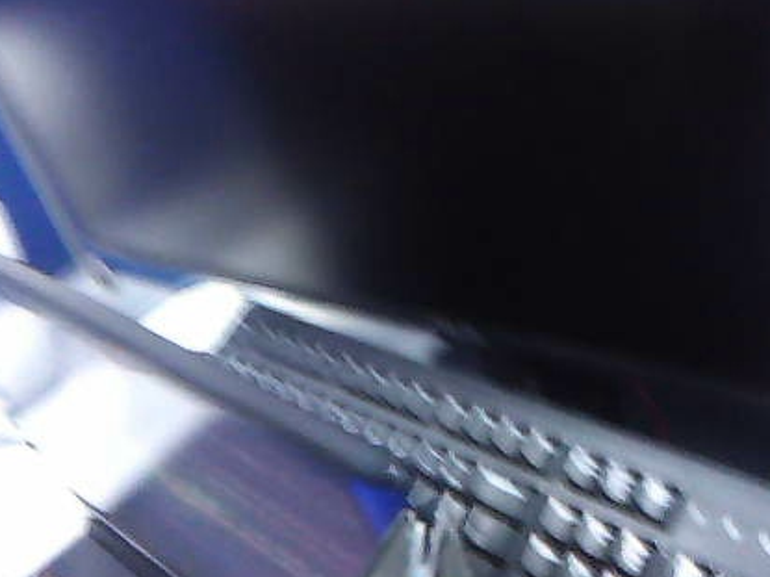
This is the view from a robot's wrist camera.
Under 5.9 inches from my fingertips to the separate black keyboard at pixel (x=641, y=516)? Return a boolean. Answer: false
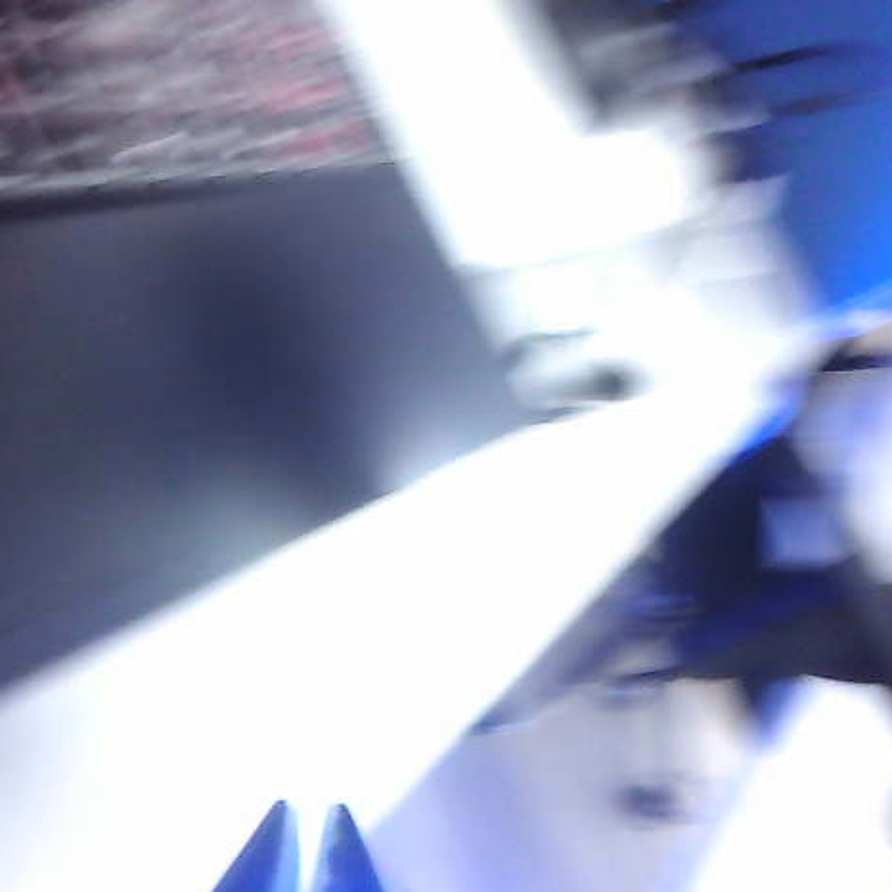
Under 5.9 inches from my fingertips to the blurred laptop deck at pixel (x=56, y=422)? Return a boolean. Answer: true
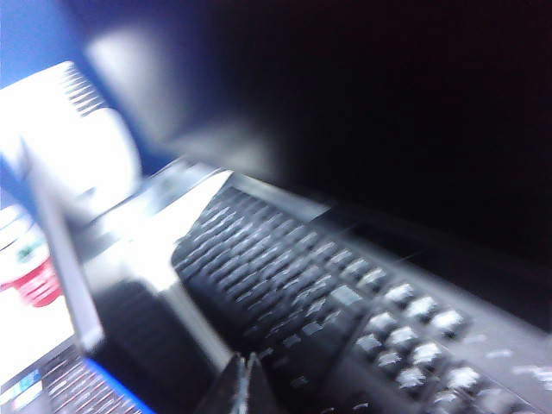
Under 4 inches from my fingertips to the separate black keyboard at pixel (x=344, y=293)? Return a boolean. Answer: false
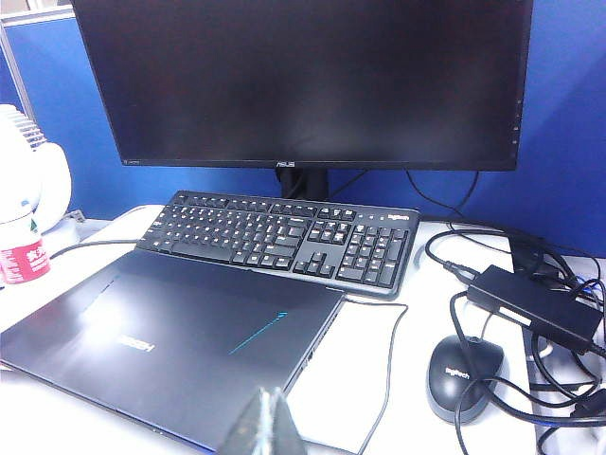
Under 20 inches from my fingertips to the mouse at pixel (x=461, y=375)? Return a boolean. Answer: true
